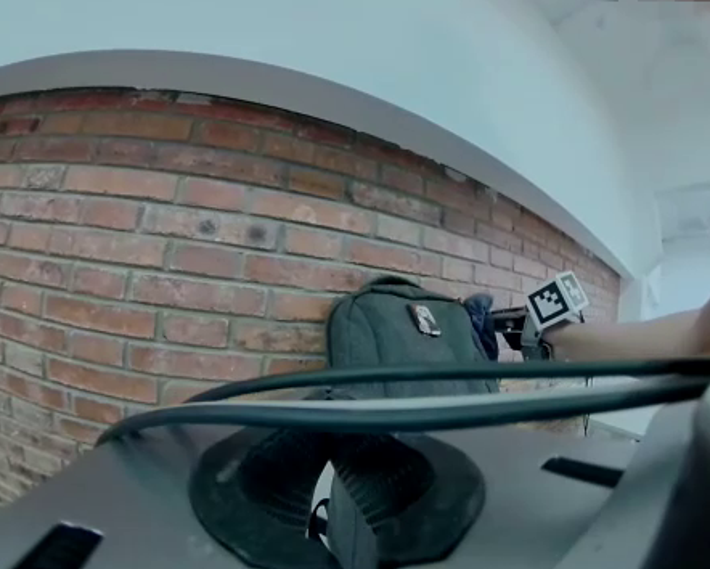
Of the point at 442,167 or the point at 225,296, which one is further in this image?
the point at 442,167

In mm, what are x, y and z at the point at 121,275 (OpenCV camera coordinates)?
(-380, -12, 289)

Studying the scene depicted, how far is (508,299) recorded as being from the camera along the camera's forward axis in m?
0.68

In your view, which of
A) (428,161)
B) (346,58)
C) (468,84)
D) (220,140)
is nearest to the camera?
(346,58)

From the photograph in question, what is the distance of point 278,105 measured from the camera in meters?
0.35

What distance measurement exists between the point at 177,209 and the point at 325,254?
0.27m

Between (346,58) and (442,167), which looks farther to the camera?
(442,167)

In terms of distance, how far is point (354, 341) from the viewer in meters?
0.33

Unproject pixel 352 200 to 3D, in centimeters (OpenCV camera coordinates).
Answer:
(-0.2, -16.6, 46.2)

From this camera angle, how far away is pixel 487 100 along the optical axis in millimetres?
412

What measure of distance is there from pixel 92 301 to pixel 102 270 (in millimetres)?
56

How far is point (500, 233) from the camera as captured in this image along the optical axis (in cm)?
66.0

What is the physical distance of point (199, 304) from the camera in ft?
1.14

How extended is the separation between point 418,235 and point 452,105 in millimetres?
270

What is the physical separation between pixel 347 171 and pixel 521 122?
44.9 cm

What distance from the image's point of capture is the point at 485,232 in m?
0.63

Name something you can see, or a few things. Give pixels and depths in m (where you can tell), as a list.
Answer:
- backpack (412, 331): 0.370 m
- cable (448, 412)

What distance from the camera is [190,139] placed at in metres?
0.33
